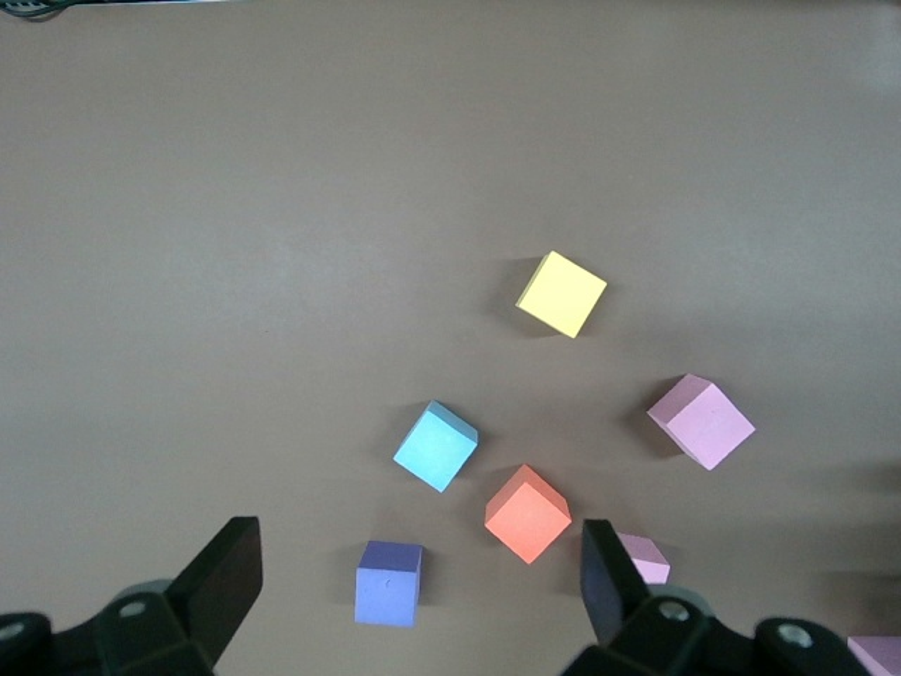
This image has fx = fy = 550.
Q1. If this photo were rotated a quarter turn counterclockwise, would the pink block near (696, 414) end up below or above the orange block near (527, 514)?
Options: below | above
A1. above

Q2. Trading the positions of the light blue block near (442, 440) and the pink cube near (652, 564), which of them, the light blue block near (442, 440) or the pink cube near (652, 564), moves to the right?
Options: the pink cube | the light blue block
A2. the light blue block

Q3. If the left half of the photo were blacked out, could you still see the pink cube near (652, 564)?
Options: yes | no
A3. yes

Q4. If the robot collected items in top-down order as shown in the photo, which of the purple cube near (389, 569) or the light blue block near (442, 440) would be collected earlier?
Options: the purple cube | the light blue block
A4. the light blue block

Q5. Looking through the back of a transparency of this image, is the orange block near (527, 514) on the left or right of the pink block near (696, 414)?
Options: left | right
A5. right

